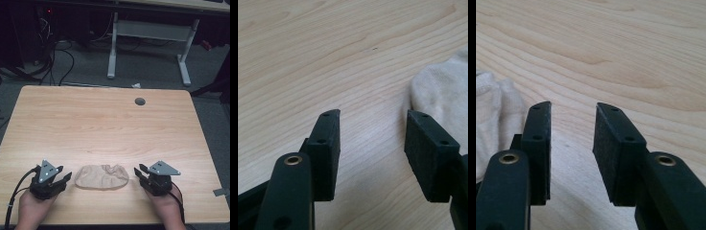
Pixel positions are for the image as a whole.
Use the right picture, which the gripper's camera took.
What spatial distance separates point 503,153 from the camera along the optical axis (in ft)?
0.224

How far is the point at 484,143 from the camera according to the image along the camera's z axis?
0.127 metres

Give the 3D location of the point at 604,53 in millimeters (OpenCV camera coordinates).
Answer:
(11, -53, 210)

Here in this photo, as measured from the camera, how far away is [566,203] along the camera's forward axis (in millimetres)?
124

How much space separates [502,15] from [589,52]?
108 millimetres

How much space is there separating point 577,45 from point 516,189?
17.9cm

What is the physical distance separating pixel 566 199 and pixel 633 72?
0.382ft

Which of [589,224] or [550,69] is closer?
[589,224]

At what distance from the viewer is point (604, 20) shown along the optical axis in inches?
9.68

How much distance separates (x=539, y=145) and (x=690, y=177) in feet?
0.139

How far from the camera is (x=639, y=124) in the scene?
164mm

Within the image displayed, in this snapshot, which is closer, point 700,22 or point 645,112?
point 645,112

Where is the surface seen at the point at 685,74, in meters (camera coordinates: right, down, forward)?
(0.074, -0.032, 0.202)

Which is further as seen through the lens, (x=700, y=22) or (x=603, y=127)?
(x=700, y=22)

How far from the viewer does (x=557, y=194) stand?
12.6 cm

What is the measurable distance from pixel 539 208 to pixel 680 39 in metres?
0.197

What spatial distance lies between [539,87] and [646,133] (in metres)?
0.082

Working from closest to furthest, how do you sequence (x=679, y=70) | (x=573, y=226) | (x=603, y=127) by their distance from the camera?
(x=603, y=127) < (x=573, y=226) < (x=679, y=70)

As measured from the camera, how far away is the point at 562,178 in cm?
13.2

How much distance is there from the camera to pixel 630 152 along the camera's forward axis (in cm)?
7.6

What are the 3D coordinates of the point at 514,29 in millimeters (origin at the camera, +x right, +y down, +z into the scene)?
(-74, -83, 221)

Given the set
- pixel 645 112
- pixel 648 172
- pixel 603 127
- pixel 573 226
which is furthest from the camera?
pixel 645 112

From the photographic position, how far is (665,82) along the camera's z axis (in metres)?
0.194
